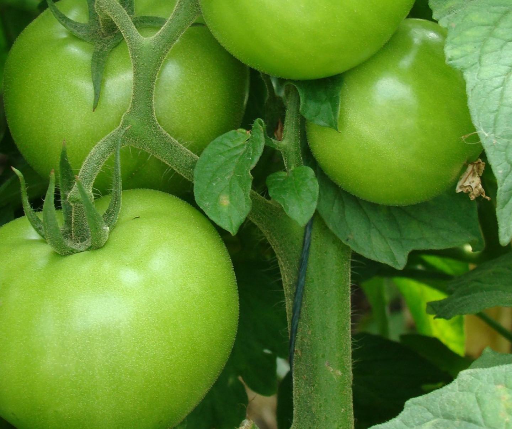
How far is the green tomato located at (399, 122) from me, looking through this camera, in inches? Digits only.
13.0

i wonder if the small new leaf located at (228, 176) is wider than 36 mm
No

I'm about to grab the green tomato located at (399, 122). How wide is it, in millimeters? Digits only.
62

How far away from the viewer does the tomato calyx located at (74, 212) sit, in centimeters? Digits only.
31.8

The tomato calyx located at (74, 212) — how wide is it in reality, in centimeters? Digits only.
3.4

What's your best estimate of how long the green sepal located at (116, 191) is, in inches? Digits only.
1.2

